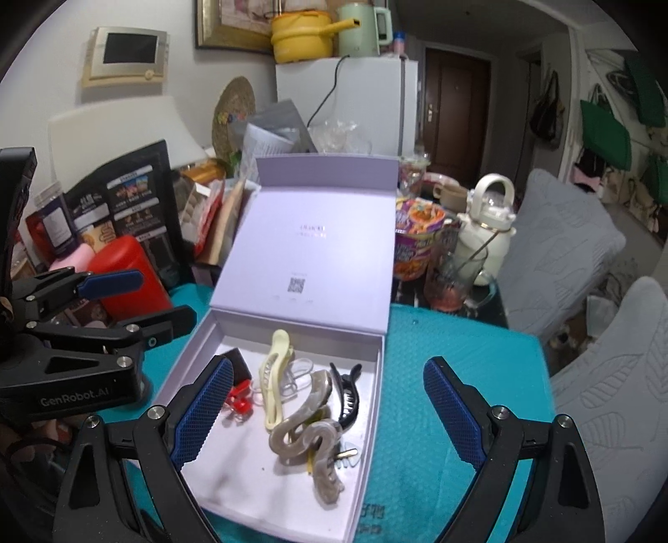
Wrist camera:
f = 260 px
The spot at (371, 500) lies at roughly 18 cm from the camera.
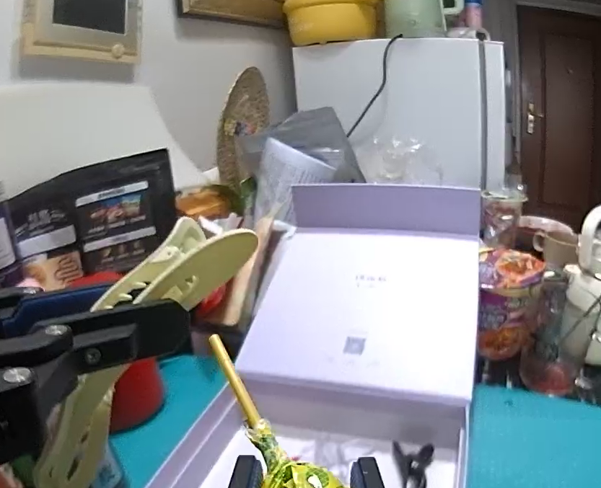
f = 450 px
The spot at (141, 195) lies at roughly 48 cm from the camera.
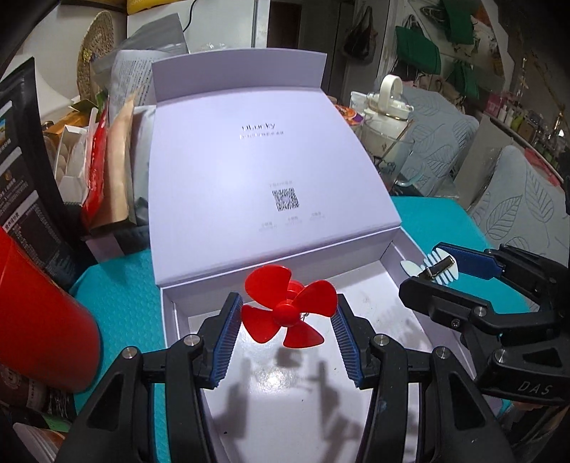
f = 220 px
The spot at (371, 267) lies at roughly 22 cm from the camera.
